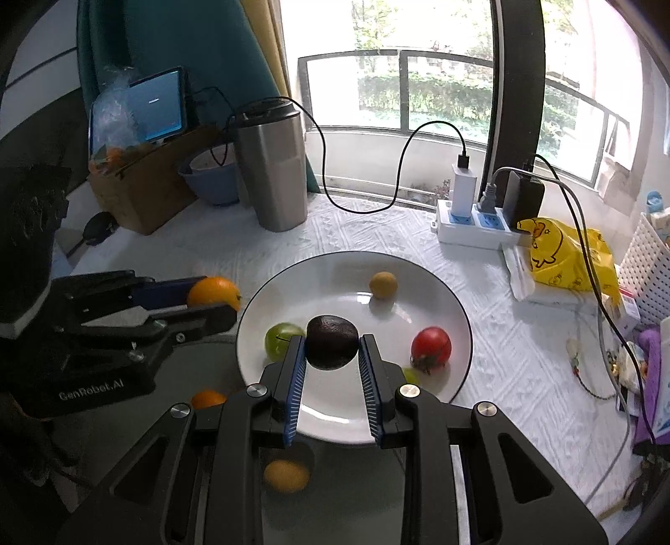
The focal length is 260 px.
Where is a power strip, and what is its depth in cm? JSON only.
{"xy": [487, 231], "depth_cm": 26.7}
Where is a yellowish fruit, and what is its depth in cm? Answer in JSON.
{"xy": [382, 284], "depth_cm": 22.4}
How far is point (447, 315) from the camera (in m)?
0.19
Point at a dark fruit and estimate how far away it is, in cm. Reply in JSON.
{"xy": [331, 343], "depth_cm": 11.3}
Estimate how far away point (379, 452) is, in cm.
13.9
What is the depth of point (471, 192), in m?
0.27
